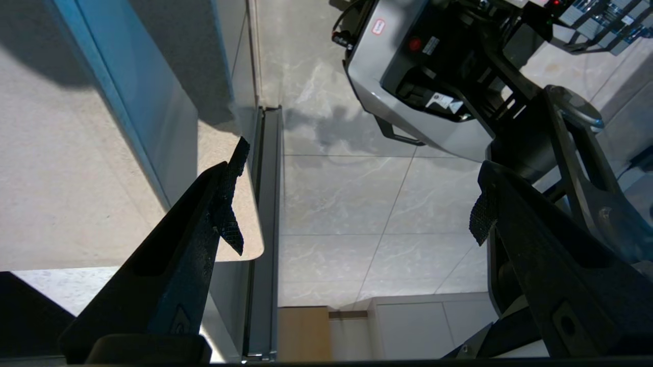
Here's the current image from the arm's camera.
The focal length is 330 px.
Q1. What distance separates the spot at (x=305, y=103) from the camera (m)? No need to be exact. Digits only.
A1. 1.02

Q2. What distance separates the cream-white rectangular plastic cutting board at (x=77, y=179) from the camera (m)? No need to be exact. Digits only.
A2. 0.15

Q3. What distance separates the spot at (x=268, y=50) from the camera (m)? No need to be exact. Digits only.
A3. 0.91

